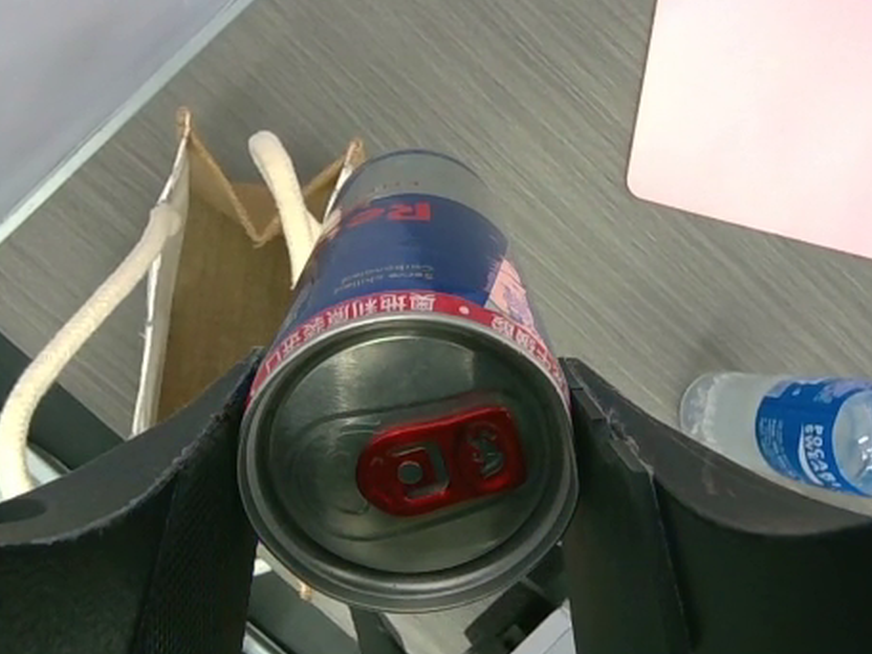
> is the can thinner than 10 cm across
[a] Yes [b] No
a
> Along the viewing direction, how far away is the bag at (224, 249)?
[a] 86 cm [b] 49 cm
b
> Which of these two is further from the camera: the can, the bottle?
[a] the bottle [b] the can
a
